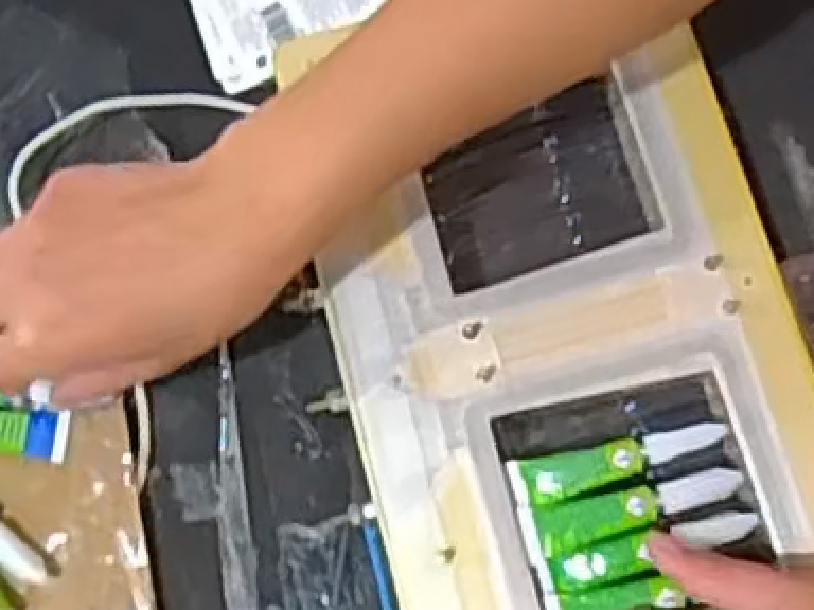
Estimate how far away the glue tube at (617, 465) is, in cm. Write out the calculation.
Edges: (510, 487), (726, 437)
Actual span ≈ 8.3 cm
Span in the image = √((726 − 510)² + (487 − 437)²) = 222 px
Focal length ≈ 1200 px
Distance = focal length × actual span ÷ span in the image = 1200 × 8.3 ÷ 222 = 44.9 cm
